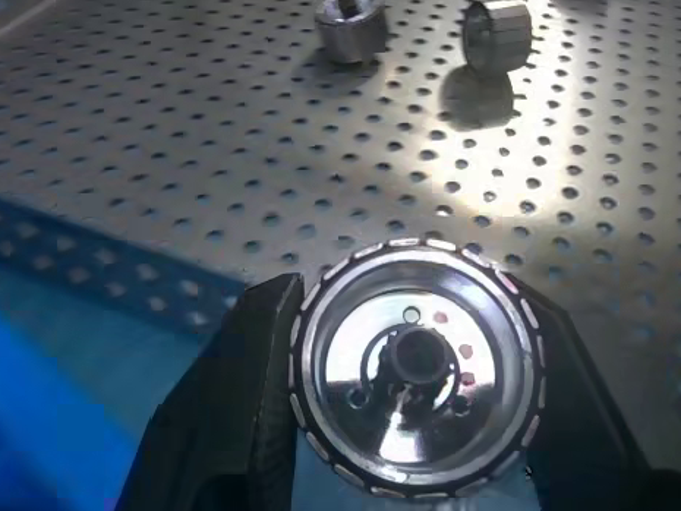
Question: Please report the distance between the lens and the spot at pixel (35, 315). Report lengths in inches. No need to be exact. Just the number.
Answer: 7

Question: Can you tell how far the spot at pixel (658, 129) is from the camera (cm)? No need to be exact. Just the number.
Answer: 26

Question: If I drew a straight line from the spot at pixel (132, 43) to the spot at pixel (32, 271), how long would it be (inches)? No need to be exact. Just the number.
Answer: 6

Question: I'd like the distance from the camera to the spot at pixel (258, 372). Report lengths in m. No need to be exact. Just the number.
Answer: 0.08

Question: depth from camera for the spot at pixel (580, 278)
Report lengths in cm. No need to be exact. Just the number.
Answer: 20

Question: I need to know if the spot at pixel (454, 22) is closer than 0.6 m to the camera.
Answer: Yes

